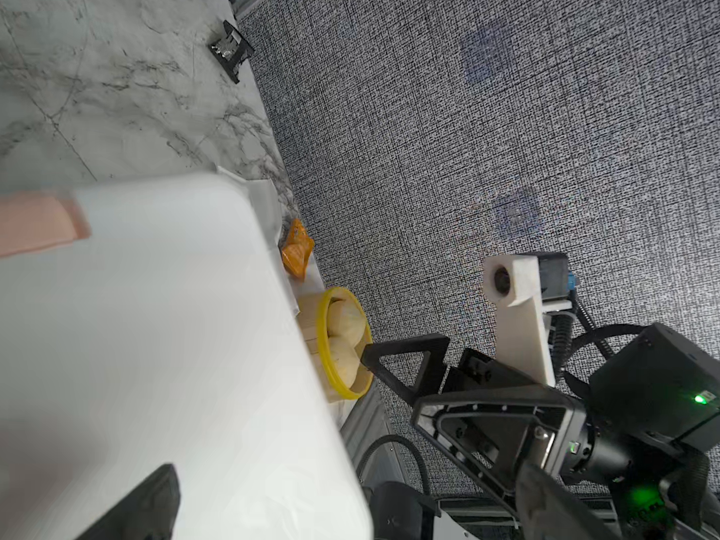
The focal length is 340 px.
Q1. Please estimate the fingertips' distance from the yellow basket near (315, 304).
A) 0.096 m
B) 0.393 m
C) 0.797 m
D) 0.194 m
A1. B) 0.393 m

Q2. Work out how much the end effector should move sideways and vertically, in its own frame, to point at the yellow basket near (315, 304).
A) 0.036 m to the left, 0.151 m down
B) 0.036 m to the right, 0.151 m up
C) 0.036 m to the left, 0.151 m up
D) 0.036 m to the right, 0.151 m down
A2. A) 0.036 m to the left, 0.151 m down

